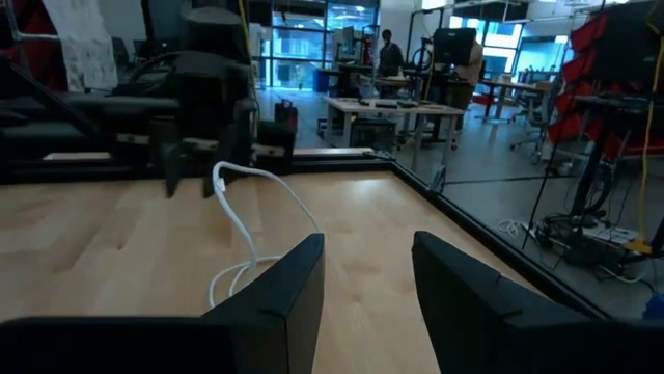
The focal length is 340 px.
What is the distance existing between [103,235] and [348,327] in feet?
1.12

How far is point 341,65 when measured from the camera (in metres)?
4.14

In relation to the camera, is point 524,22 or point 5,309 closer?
point 5,309

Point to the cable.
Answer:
(243, 229)

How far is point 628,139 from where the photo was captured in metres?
2.21

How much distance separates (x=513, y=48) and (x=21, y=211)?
575.5 cm

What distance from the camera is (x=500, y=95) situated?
4916 mm

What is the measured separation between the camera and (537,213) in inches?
104.14

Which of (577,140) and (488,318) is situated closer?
(488,318)

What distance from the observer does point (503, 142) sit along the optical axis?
4.67 m

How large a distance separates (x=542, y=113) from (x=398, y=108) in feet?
8.24

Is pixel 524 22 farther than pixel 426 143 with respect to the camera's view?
Yes

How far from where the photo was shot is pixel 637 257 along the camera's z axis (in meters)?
1.86

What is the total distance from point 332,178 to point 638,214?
103.89 inches

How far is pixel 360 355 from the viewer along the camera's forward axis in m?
0.29

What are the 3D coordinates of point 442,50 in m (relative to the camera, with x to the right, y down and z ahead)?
(1.153, -1.500, 3.656)

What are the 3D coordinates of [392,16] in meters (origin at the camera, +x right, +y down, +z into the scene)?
(0.811, -2.475, 4.832)

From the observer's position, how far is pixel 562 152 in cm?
347.4
